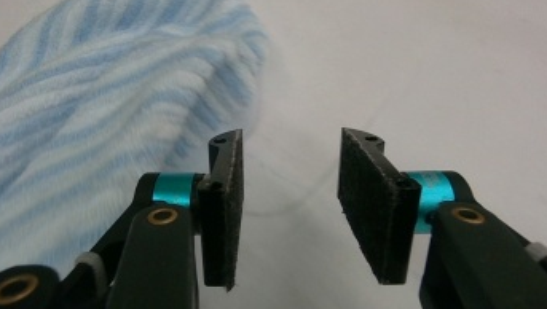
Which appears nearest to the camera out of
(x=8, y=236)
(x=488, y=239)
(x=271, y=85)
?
(x=488, y=239)

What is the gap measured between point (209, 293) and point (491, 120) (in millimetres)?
141

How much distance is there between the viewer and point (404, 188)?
7.5cm

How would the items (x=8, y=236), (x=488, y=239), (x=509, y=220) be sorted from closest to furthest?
(x=488, y=239)
(x=8, y=236)
(x=509, y=220)

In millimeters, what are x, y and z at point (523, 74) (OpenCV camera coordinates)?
(118, -38, 169)

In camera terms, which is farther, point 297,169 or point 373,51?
point 373,51

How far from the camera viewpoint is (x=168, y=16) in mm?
193

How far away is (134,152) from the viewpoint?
137 mm

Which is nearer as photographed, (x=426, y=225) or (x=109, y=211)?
(x=426, y=225)

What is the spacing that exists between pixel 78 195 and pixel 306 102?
0.105 metres

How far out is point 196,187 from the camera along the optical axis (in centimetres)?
7.7

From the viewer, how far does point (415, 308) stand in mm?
123

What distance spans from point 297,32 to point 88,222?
138 millimetres

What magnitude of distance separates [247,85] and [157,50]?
51 millimetres

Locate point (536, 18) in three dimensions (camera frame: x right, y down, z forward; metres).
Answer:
(0.136, -0.071, 0.185)

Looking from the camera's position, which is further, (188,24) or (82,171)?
(188,24)

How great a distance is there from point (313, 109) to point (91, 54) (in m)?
0.118

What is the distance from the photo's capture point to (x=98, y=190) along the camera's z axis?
0.410 ft

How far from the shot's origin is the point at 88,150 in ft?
0.466

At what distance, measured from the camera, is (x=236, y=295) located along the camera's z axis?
0.127 metres

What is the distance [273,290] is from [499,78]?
14.3 cm

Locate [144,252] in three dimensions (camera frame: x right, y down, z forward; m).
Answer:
(-0.022, 0.017, 0.059)

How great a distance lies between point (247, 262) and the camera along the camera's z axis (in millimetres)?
132
